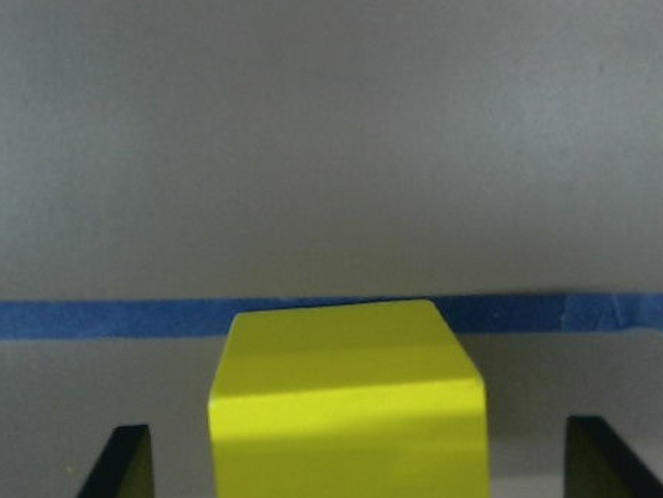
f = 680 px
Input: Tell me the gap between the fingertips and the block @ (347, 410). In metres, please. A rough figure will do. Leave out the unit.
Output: 0.05
